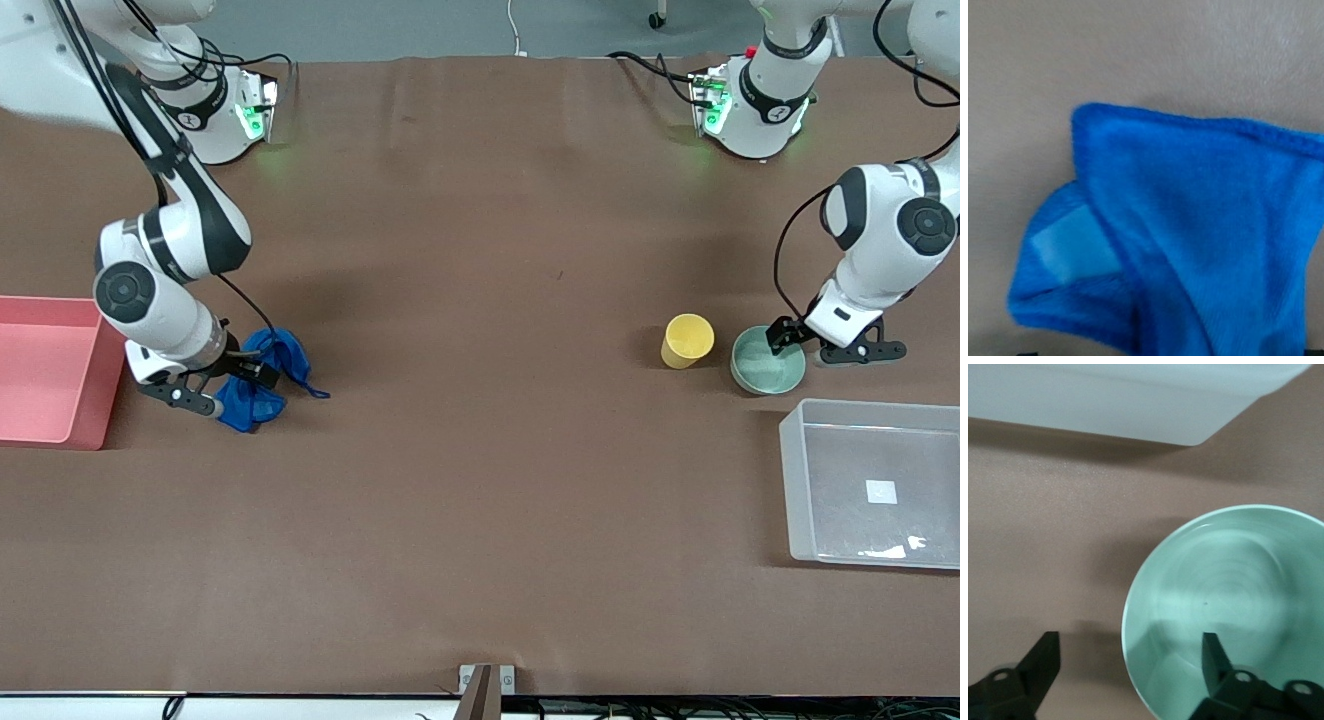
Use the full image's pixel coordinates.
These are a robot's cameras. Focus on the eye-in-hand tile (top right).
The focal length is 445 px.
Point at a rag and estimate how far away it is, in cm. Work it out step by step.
Location: (1199, 254)
Edge pixels: (1017, 265), (1304, 318)
Apparent span = √((1304 − 1017)² + (318 − 265)²) = 292 px
Physical span ≈ 11.1 cm
Depth = focal length × physical span ÷ apparent span = 445 × 11.1 ÷ 292 = 16.9 cm
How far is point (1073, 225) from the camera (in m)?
0.164
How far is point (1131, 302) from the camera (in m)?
0.166
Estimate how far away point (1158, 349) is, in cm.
16.2
